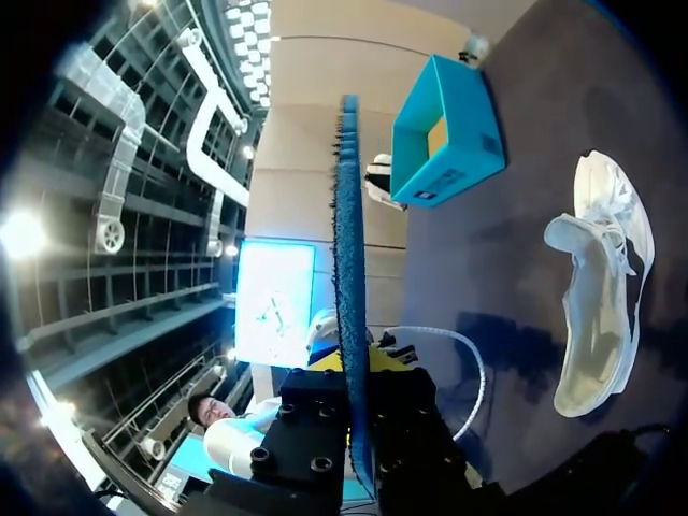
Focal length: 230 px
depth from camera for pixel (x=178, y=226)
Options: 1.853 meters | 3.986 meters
3.986 meters

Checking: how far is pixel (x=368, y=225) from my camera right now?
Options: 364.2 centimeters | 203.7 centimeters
203.7 centimeters

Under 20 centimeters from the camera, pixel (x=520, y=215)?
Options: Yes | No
No

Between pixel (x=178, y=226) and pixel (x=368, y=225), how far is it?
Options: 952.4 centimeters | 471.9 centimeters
471.9 centimeters

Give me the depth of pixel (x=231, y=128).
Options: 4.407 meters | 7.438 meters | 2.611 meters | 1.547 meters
4.407 meters

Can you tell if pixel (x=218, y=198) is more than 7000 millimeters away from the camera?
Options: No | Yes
No

